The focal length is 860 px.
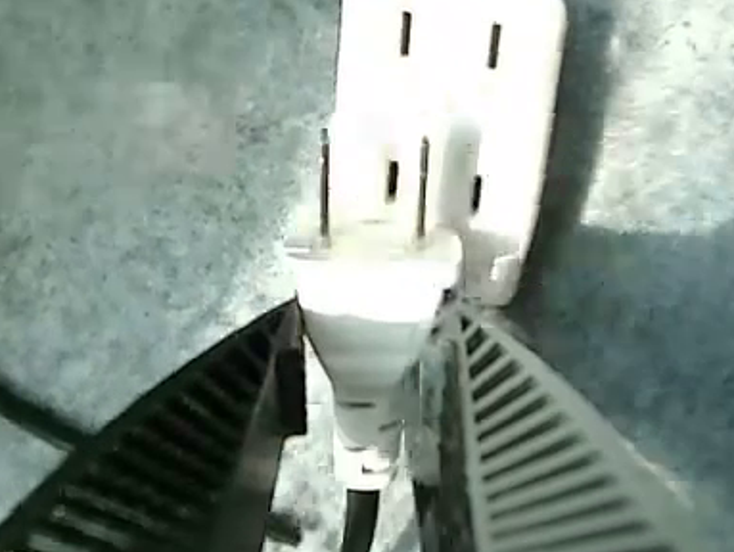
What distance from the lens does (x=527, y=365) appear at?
0.109m

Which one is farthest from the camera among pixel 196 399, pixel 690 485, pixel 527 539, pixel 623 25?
pixel 690 485

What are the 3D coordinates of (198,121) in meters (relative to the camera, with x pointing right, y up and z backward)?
(-0.028, 0.025, -0.140)

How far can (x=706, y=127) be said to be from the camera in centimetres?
13.1

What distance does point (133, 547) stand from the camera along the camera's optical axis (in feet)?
0.279

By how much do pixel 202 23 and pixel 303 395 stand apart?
60mm

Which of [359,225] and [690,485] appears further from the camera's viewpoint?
[690,485]

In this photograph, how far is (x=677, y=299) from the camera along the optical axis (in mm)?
141

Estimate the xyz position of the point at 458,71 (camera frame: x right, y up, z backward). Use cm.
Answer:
(1.3, 2.9, -12.1)

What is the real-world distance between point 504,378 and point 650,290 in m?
0.045

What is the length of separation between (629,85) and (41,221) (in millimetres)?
100

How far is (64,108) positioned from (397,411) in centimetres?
7.4

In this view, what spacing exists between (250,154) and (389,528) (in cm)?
7.2

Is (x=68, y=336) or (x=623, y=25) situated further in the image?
(x=68, y=336)

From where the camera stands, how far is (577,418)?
0.328ft

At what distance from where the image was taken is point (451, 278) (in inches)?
4.81

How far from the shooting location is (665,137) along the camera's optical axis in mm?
132

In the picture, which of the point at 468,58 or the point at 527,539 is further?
the point at 468,58

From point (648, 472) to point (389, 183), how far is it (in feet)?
0.186

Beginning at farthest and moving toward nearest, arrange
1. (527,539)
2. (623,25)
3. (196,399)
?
(623,25)
(196,399)
(527,539)

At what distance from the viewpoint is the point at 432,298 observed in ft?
0.402

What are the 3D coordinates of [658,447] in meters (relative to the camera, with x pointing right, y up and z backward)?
(0.049, -0.029, -0.150)

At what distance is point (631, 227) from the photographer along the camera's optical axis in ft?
0.451
